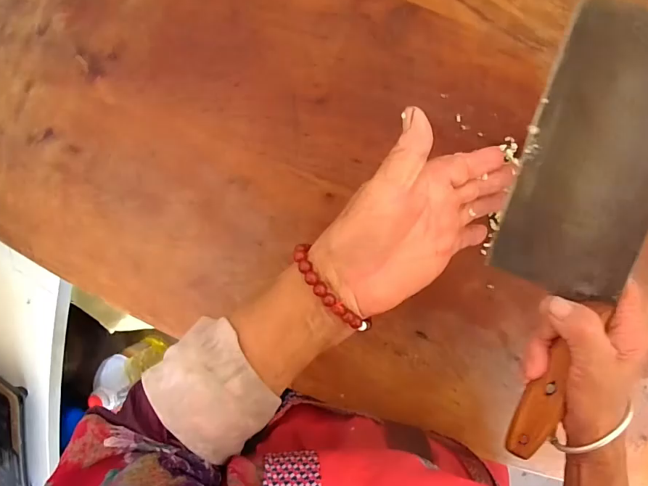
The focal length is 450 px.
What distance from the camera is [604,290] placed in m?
0.23

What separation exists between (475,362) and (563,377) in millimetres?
141

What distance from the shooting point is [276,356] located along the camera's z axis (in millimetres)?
257

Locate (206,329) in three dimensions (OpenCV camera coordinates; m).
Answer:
(-0.076, 0.053, 0.275)

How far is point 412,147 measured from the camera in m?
0.23

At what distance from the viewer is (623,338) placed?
0.702ft

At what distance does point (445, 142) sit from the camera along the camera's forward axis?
36.0cm

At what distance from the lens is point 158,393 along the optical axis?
25.1 cm

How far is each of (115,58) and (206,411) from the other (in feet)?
1.20

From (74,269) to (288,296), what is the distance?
326 millimetres

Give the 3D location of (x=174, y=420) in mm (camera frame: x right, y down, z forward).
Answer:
(-95, 102, 244)

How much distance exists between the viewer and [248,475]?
24.8 cm

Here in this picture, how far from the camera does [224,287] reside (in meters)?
0.41

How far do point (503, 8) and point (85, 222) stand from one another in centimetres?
46.0

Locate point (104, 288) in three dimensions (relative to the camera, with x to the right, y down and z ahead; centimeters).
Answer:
(-24.0, 4.2, 44.1)

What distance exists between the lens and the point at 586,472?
8.95 inches
